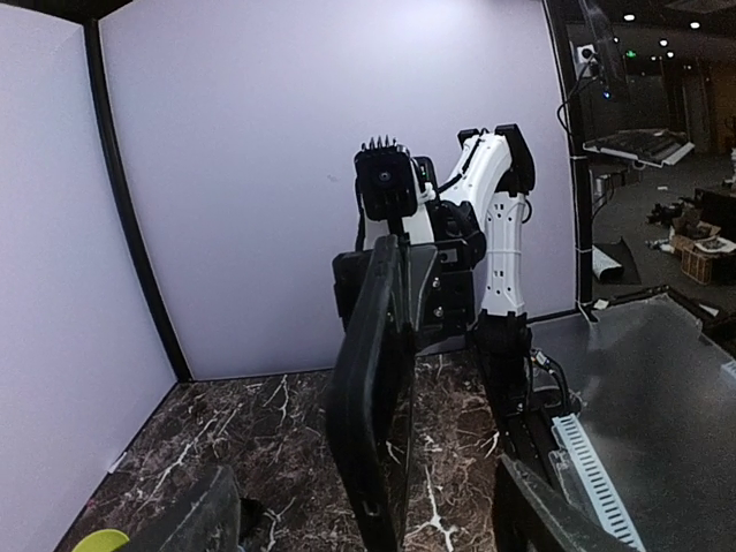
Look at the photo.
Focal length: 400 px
From where the picture was taken, point x=50, y=169 is about 586 mm away.
From the lens, point x=249, y=72 is about 713 mm away.
Point x=308, y=317 has a depth from the camera of 891 mm.
